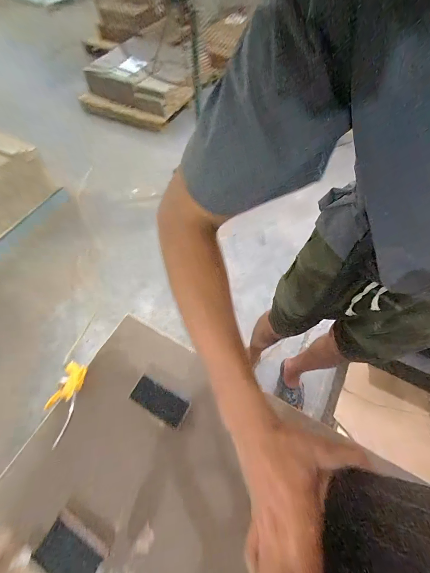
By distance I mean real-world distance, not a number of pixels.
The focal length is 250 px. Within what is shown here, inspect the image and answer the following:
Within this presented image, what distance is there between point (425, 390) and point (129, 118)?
2.794 meters

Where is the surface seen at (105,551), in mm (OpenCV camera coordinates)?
(-168, 408, 385)

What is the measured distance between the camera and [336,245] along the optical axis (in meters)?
0.534

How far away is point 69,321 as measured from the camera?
56.61 inches

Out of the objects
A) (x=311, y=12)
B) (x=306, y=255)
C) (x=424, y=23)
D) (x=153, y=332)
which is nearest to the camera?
(x=311, y=12)

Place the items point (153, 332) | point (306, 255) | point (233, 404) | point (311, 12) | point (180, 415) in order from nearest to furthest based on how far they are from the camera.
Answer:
1. point (311, 12)
2. point (233, 404)
3. point (180, 415)
4. point (153, 332)
5. point (306, 255)

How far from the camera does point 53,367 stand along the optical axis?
1.328 meters

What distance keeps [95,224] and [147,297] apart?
0.873 m

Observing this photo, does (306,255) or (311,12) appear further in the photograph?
(306,255)

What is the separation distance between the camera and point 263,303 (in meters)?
1.645

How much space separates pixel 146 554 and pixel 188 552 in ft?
0.215

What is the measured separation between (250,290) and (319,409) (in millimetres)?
765

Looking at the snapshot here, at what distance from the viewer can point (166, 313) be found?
149.9 cm

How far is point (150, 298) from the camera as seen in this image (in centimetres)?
160.4

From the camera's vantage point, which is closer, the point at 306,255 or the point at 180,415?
the point at 180,415

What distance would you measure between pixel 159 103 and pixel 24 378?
230.2cm

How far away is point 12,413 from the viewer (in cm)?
119.1

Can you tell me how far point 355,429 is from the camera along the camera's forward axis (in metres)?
1.165

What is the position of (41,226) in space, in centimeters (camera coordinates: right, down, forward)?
(-122.9, -42.4, 177.8)

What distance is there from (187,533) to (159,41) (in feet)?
9.704

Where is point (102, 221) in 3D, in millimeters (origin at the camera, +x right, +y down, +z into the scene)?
(-911, -527, 2031)

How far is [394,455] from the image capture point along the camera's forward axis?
1.116 m

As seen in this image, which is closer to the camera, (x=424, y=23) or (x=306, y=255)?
(x=424, y=23)
